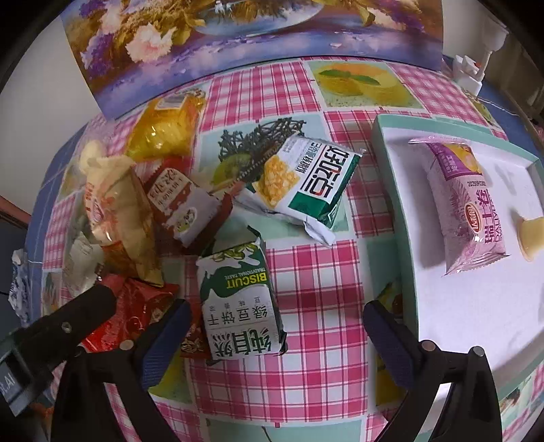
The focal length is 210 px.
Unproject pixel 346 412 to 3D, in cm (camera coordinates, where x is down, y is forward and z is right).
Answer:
(11.5, 9.7, 4.7)

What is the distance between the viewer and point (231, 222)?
0.486 feet

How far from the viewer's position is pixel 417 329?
0.267 feet

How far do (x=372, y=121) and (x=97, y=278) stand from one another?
0.28m

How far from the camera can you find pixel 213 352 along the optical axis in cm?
10.1

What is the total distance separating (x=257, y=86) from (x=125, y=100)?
0.806 feet

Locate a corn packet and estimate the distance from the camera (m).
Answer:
(306, 180), 0.118 m

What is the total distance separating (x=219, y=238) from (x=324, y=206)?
0.255 ft

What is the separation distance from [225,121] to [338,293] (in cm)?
18.5

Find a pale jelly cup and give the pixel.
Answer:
(530,235)

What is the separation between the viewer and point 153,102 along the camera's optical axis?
0.14 metres

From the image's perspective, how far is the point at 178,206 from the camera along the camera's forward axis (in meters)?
0.13

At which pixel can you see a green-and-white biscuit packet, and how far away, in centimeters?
(238, 299), 10.6 centimeters

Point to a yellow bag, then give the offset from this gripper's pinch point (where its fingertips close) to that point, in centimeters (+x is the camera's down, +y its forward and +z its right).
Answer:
(163,129), offset (-12.2, -0.1, -8.8)

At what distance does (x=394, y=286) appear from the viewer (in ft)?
0.38

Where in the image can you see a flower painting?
[238,41]

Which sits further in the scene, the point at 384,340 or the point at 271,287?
the point at 271,287

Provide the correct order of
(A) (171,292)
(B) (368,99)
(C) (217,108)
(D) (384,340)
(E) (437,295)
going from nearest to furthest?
(D) (384,340)
(E) (437,295)
(A) (171,292)
(B) (368,99)
(C) (217,108)

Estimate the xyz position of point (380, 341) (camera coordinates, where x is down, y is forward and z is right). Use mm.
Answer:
(49, 82, 50)

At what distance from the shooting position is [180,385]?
0.390ft

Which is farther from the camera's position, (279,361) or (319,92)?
(319,92)

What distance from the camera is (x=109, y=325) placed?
0.10 m

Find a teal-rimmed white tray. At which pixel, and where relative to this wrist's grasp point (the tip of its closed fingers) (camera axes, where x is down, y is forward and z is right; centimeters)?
(384, 170), offset (-8.4, -0.6, 7.3)
